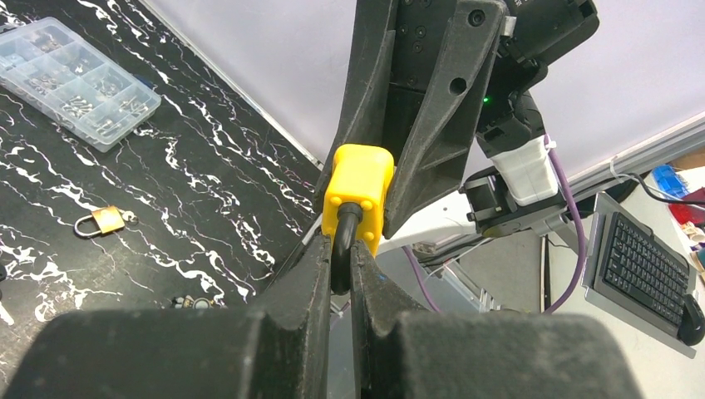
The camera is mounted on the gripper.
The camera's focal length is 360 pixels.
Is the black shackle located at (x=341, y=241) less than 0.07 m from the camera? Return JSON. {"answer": false}
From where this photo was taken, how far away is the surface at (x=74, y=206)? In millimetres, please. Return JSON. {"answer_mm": 504}
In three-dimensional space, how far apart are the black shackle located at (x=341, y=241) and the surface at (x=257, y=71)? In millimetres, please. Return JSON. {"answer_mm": 759}
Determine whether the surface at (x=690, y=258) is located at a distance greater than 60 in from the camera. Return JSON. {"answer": true}
